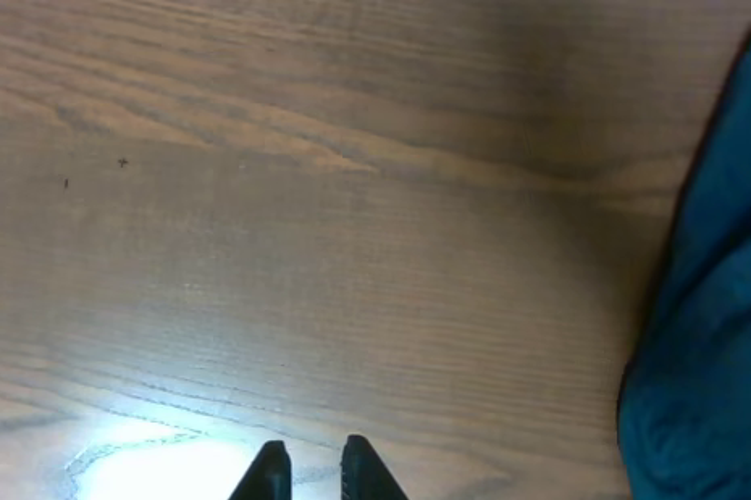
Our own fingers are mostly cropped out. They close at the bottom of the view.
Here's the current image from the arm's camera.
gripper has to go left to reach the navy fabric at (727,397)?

no

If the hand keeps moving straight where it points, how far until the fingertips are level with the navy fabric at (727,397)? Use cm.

Looks like 18.9 centimetres.

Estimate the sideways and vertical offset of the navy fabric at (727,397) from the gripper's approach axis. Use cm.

Move the gripper 25.0 centimetres to the right and 12.0 centimetres down.

